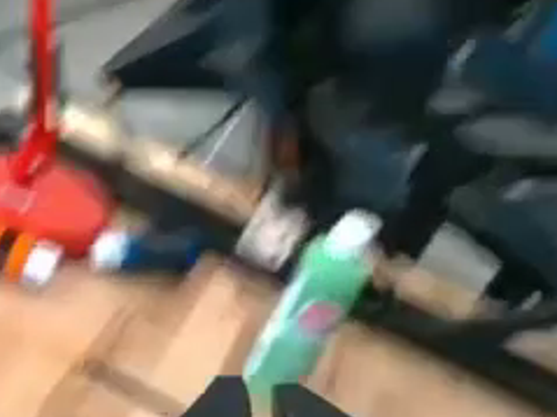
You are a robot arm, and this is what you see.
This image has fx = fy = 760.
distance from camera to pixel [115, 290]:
58.0 centimetres.
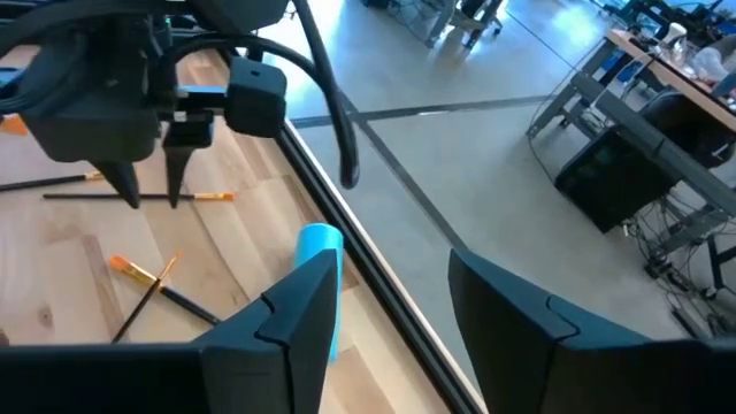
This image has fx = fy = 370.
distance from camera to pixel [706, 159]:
206.1 centimetres.
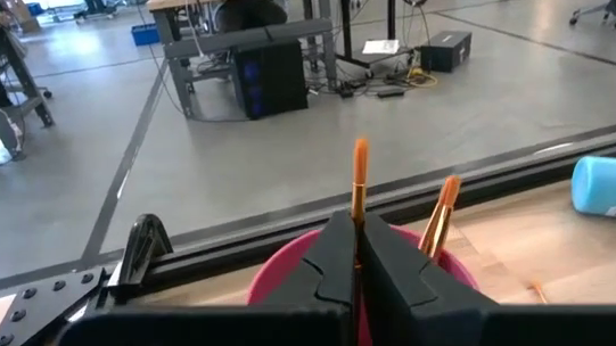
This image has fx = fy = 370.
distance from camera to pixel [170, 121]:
276.0 centimetres.
